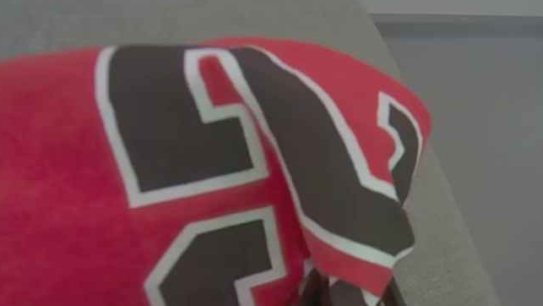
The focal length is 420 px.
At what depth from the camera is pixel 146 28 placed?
25.8cm

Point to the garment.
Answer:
[1,267]

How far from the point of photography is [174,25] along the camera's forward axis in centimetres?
25.9

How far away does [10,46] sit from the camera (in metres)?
0.24

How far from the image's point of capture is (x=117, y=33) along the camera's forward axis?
256mm

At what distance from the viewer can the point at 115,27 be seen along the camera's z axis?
10.17 inches

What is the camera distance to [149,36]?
0.26 m
